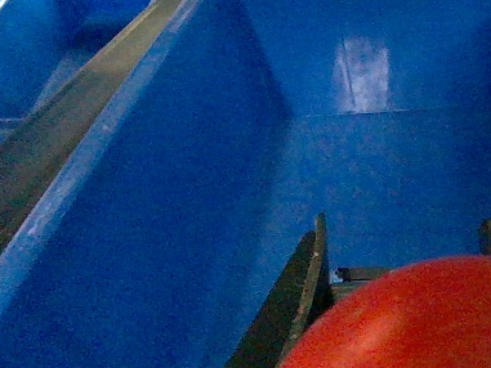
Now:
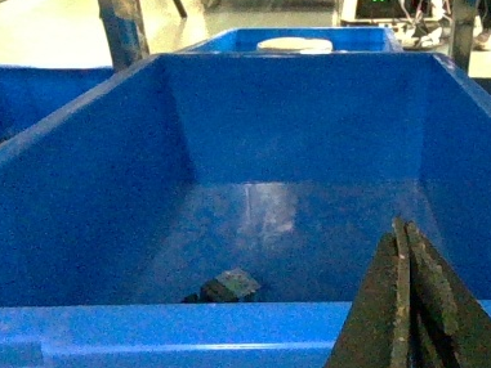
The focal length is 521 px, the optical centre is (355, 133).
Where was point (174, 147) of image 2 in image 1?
[260, 83]
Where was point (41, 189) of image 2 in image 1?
[90, 269]
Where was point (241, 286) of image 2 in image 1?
hidden
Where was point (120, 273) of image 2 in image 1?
[221, 281]
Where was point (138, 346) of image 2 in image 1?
out of view
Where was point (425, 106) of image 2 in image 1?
out of view
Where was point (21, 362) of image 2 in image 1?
out of view
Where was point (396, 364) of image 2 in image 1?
on the gripper
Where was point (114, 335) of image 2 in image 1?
out of view
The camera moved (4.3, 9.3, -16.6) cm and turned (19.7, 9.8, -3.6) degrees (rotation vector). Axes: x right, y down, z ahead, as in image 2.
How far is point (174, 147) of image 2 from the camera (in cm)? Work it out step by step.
Match in image 1: (260, 83)
Lens distortion: small
Corrected for the turn = (260, 83) rotated by (-19.7, -9.8, 3.6) degrees = (157, 258)
Disparity in y = 258 - 147 = 111 px
Pixels from centre = 258 - 133 = 125 px
Depth = (focal length · move down - pixels from centre · move ahead) / disparity = (521 · 9.3 - 125 · (-16.6)) / 111 = (4845.3 - (-2075)) / 111 = 6920.3 / 111 = 62.3 cm
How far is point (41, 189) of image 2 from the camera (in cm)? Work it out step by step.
Match in image 1: (90, 269)
Lens distortion: small
Corrected for the turn = (90, 269) rotated by (-19.7, -9.8, 3.6) degrees = (-116, 496)
Disparity in y = 496 - 189 = 307 px
Pixels from centre = 496 - 133 = 363 px
Depth = (focal length · move down - pixels from centre · move ahead) / disparity = (521 · 9.3 - 363 · (-16.6)) / 307 = (4845.3 - (-6025.8)) / 307 = 10871.1 / 307 = 35.4 cm
